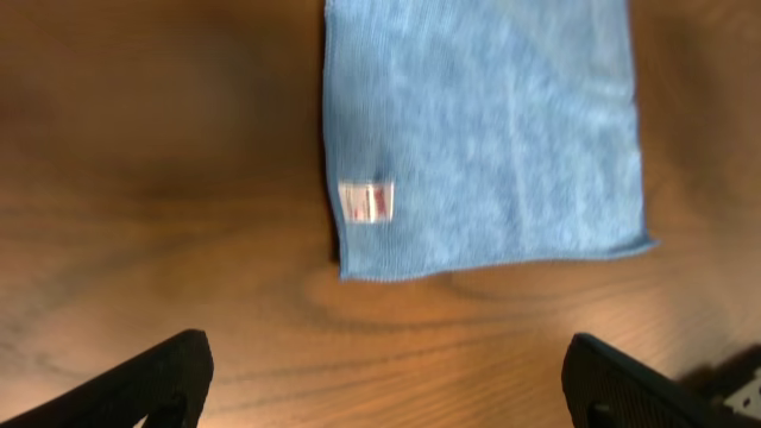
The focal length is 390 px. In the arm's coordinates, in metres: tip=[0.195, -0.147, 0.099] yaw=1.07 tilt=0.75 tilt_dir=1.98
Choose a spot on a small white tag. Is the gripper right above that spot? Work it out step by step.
Small white tag: pixel (365, 197)
Going straight down, the gripper lands at: (269, 303)
Error right in the image ~ 0.050 m
Error up in the image ~ 0.057 m
Image right, in the arm's axes = (cos(yaw), sin(yaw)) = (cos(1.07), sin(1.07)) = (0.480, 0.877)
Image up, in the arm's axes = (-sin(yaw), cos(yaw)) = (-0.877, 0.480)
Move = error right * image right + error up * image up = 0.050 * (0.480, 0.877) + 0.057 * (-0.877, 0.480) = (-0.026, 0.071) m
Goal = tip + move = (0.195, -0.147) + (-0.026, 0.071) = (0.169, -0.076) m
Distance to move = sqrt((-0.026)**2 + 0.071**2) = 0.076 m
Lined up (within 0.02 m)? 0.076 >= 0.02, so no
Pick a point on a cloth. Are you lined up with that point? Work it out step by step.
Cloth: pixel (479, 108)
Going straight down, the gripper lands at: (269, 303)
Error right in the image ~ 0.135 m
Error up in the image ~ 0.125 m
Image right, in the arm's axes = (cos(yaw), sin(yaw)) = (cos(1.07), sin(1.07)) = (0.480, 0.877)
Image up, in the arm's axes = (-sin(yaw), cos(yaw)) = (-0.877, 0.480)
Move = error right * image right + error up * image up = 0.135 * (0.480, 0.877) + 0.125 * (-0.877, 0.480) = (-0.045, 0.178) m
Goal = tip + move = (0.195, -0.147) + (-0.045, 0.178) = (0.150, 0.031) m
Distance to move = sqrt((-0.045)**2 + 0.178**2) = 0.184 m
Lined up (within 0.02 m)? 0.184 >= 0.02, so no
